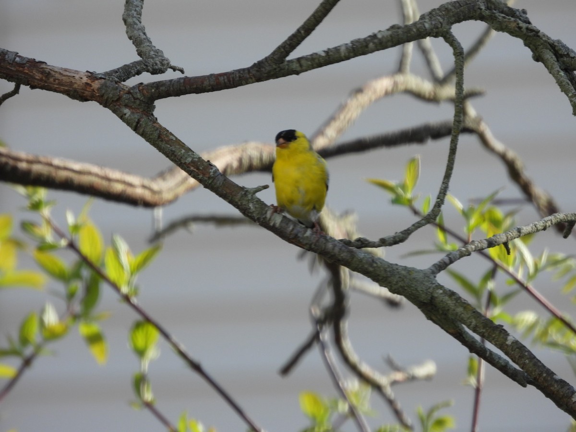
farther target (the spot at pixel (18, 67), the green leaf seen at (94, 340)): the green leaf seen at (94, 340)
the bare branch seen at (448, 166) depth from viewpoint: 29.5 inches
the bare branch seen at (448, 166)–the green leaf seen at (94, 340) distance: 19.2 inches
distant one of the spot at pixel (435, 30), the spot at pixel (127, 182): the spot at pixel (127, 182)
the spot at pixel (127, 182) to the spot at pixel (435, 30) dist: 14.0 inches
sensor-to-spot at pixel (341, 283) distance: 46.4 inches
